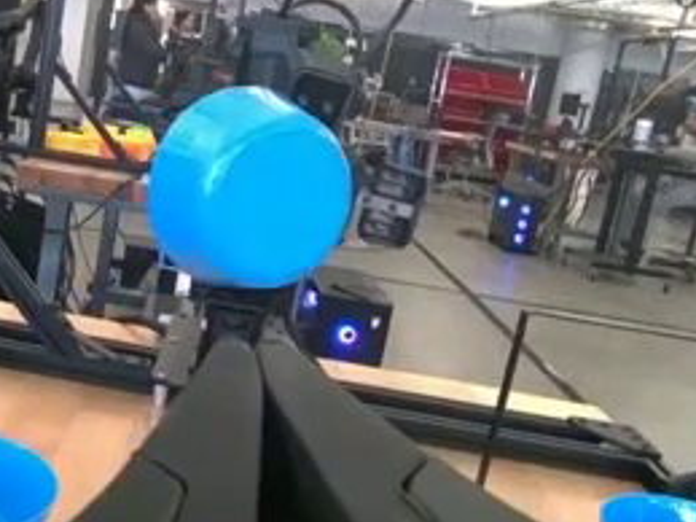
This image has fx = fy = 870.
Tell me if the spot at pixel column 417, row 507 is beyond 200 mm from the camera.
=> no
Tell me if the spot at pixel column 237, row 316 is beyond 500 mm from the camera.
=> yes
Tell me if the spot at pixel column 323, row 485 is beyond 140 mm from the camera.
=> no
